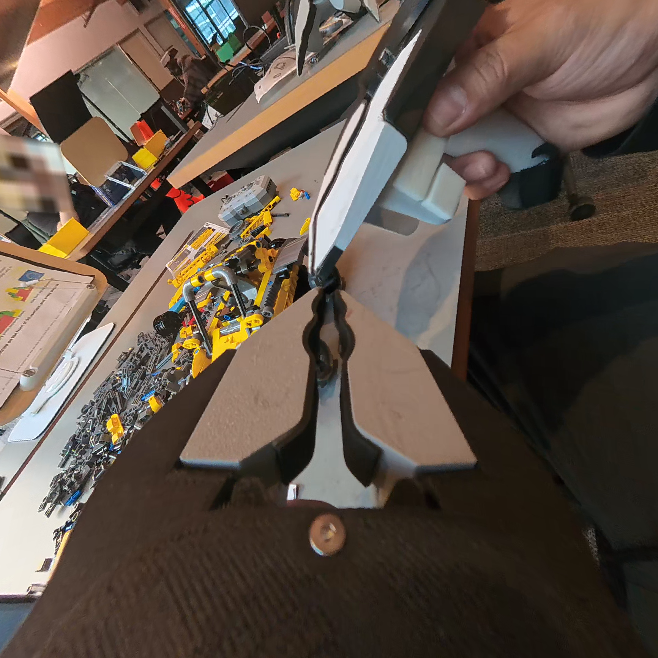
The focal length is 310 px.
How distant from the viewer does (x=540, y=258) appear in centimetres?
31.7

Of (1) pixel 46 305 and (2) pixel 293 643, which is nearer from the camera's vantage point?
(2) pixel 293 643

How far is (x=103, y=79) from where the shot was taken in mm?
4815

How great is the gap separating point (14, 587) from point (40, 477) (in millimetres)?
140

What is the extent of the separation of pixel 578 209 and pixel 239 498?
1.20 meters

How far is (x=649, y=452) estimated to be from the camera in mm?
190

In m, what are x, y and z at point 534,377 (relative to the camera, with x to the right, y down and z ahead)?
(0.172, 0.040, 0.256)

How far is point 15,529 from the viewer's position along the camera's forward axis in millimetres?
364

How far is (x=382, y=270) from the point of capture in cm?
26.0

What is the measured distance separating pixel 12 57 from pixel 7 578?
7273 millimetres

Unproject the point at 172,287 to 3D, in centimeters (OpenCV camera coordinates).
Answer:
(-27.6, -7.6, 54.1)

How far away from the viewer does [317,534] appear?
5.3 cm

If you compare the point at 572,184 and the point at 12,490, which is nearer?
the point at 12,490

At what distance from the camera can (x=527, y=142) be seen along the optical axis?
6.54 inches

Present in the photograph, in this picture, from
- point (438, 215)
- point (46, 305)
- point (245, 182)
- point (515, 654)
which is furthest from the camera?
point (245, 182)

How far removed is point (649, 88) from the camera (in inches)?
5.36

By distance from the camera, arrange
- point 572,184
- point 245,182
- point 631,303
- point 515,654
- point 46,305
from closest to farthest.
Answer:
point 515,654
point 631,303
point 46,305
point 245,182
point 572,184

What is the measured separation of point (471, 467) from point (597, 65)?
0.17 m

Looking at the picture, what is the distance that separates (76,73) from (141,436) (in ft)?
23.68

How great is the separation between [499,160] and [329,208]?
0.345ft

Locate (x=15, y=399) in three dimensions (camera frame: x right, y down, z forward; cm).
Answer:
(-41.8, 9.2, 41.4)

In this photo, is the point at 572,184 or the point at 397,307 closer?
the point at 397,307

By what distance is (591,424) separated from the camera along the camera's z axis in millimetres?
217
